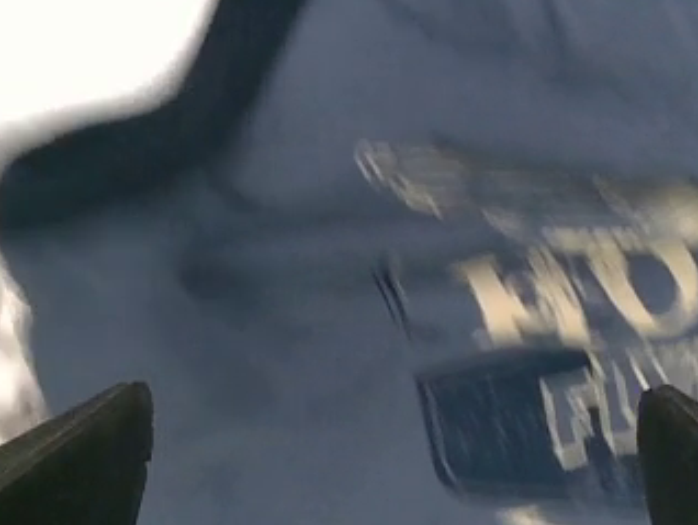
The depth of the spot at pixel <580, 73> is 24.8 centimetres.
The depth of the spot at pixel <60, 73> is 24.7 centimetres.
The depth of the spot at pixel <696, 88> is 25.0 centimetres.
The depth of the spot at pixel <308, 381> is 25.9 centimetres.
The depth of the spot at pixel <159, 176> is 24.7 centimetres.
